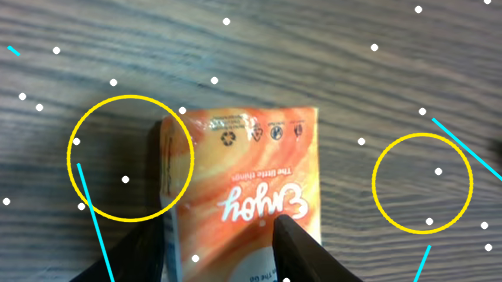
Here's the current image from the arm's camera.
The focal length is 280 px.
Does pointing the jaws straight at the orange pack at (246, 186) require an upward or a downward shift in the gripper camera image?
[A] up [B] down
A
